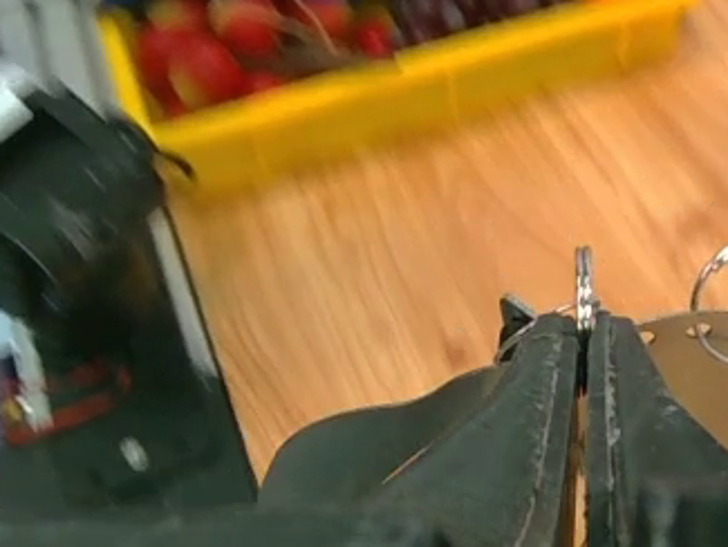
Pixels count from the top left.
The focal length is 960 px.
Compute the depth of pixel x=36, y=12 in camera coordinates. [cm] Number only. 74.8
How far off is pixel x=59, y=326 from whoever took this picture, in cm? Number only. 49.9
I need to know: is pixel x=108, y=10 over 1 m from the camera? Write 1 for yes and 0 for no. 0
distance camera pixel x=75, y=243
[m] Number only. 0.441
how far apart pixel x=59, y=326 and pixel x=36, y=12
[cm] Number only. 33.9
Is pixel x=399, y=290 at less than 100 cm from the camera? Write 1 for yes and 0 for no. 1
